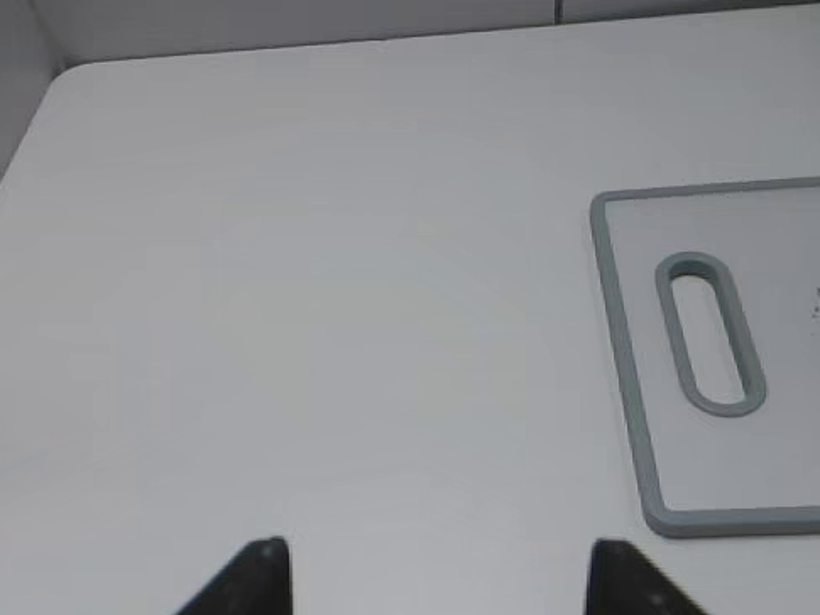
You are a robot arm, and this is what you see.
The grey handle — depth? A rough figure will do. About 18 inches.
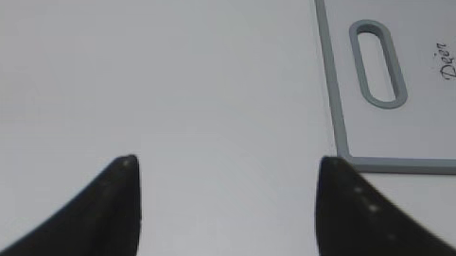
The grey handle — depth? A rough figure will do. About 19 inches.
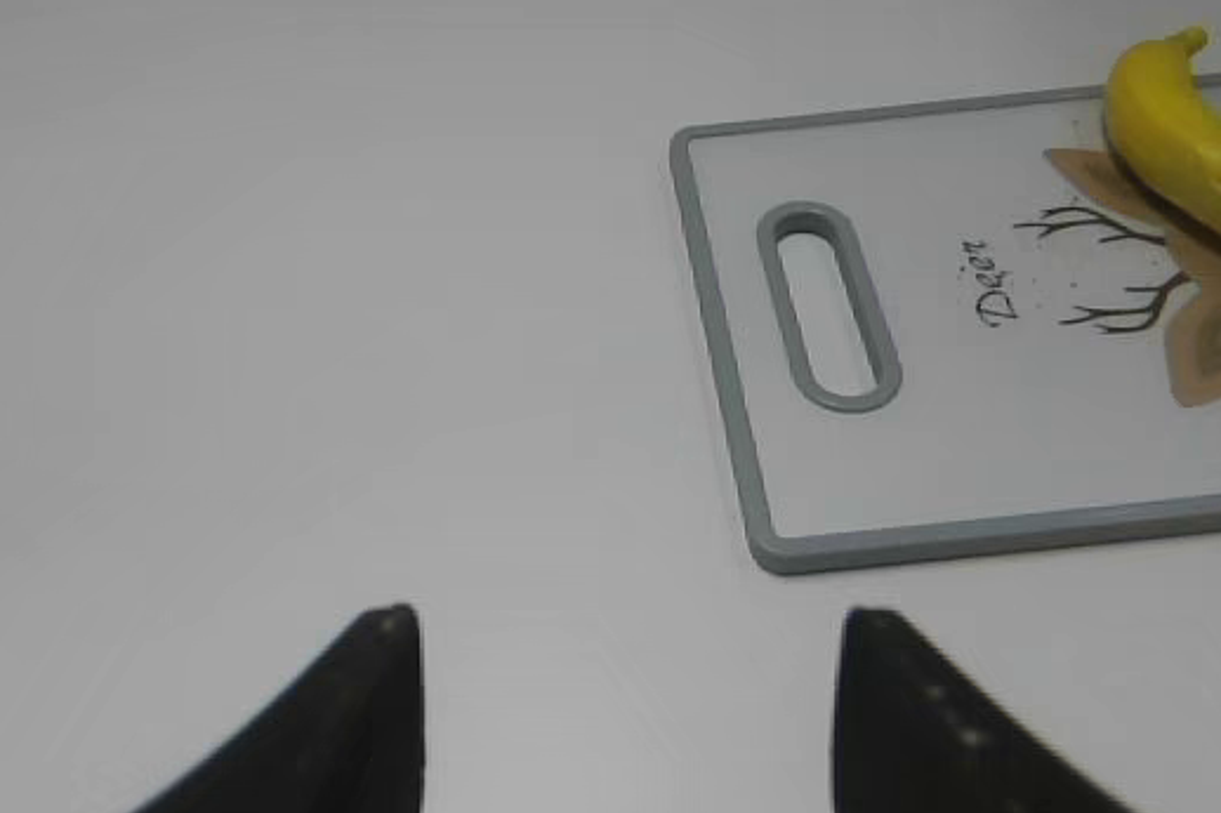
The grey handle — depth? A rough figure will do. About 19 inches.
